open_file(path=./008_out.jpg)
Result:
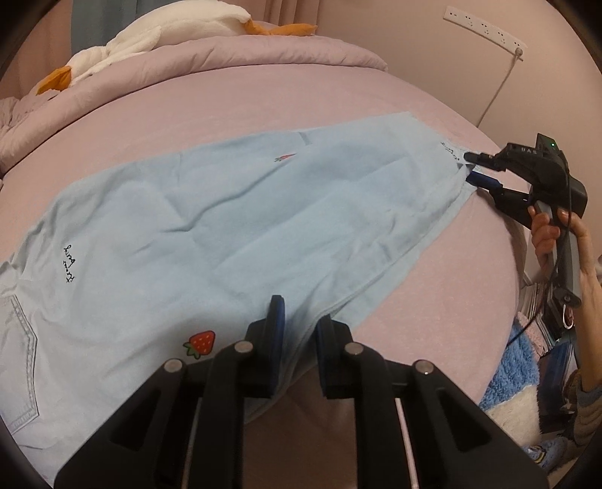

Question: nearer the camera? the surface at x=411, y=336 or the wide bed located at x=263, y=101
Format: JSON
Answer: {"value": "surface at x=411, y=336"}

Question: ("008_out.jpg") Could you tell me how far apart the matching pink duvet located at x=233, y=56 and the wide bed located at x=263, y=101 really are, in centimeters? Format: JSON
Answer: {"value_cm": 26.6}

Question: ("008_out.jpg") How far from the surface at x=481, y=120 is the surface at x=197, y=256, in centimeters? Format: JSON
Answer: {"value_cm": 112.5}

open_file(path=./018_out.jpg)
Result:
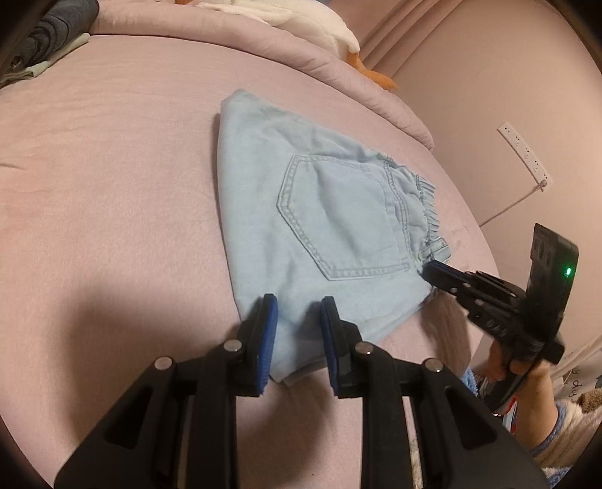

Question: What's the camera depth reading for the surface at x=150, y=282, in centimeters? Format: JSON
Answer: {"value_cm": 9.1}

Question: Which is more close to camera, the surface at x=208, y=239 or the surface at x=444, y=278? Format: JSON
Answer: {"value": "surface at x=208, y=239"}

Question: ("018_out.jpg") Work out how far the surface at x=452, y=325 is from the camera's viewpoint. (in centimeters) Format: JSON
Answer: {"value_cm": 22.3}

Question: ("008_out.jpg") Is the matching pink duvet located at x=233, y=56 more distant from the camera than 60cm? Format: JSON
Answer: {"value": false}

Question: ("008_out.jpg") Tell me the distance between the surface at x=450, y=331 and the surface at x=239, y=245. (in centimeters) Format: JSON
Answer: {"value_cm": 13.5}

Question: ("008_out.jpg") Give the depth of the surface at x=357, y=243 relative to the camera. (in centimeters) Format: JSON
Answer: {"value_cm": 13.5}

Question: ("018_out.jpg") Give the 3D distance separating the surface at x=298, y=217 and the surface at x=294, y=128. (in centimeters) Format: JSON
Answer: {"value_cm": 9.9}

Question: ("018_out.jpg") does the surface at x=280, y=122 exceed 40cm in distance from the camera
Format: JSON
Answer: {"value": false}

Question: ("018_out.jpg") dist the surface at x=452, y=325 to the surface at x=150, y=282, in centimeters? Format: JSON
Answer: {"value_cm": 29.4}

